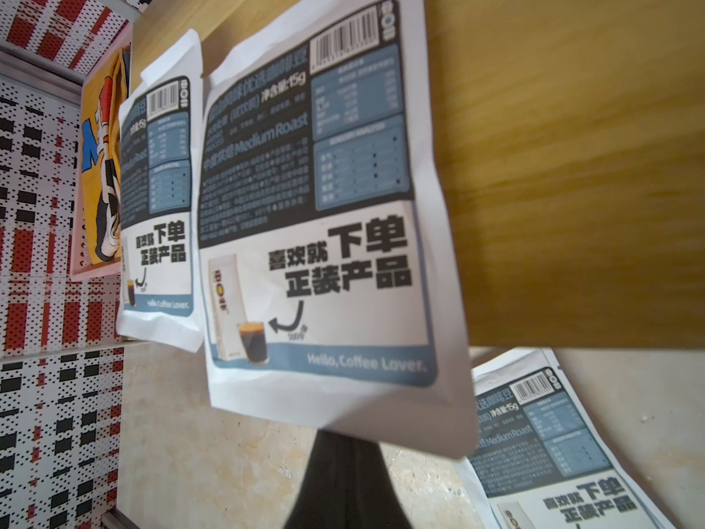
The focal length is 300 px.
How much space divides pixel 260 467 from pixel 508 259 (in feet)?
1.194

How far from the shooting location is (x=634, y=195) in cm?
6.1

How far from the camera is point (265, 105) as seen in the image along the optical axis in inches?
3.99

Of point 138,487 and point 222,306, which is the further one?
point 138,487

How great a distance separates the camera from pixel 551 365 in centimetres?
19.3

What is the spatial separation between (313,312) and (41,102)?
75.9cm

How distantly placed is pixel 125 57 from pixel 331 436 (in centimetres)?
55.3

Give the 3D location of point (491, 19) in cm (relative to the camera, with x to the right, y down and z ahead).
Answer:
(3.5, -5.9, 7.6)

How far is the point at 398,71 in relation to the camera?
0.078 m

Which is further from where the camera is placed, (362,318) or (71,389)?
(71,389)

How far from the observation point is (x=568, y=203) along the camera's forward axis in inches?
2.61

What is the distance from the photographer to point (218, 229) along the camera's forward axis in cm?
11.0

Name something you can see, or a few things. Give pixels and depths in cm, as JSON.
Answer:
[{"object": "held grey pouch", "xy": [315, 229], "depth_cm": 8.7}]

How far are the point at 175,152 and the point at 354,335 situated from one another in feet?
0.387

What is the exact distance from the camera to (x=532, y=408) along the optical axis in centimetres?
19.5

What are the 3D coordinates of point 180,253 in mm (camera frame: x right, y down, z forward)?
(-78, -5, 131)

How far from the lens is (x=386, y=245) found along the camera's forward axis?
77 mm

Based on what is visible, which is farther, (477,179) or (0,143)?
(0,143)
